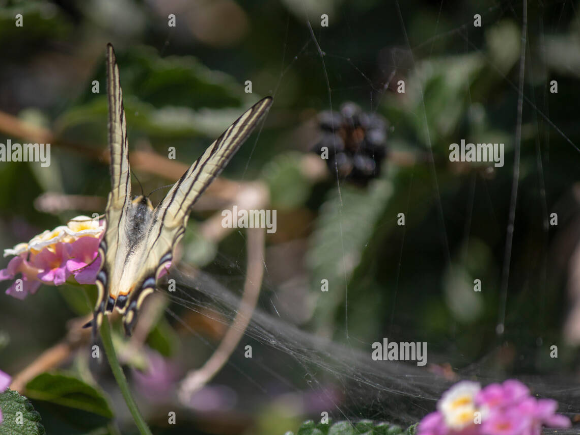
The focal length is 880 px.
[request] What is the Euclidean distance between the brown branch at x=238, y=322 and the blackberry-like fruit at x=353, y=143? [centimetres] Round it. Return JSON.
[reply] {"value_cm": 6}
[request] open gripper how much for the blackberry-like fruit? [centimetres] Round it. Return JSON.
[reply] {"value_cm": 2}
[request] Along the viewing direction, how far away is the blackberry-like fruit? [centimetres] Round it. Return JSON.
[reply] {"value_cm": 22}
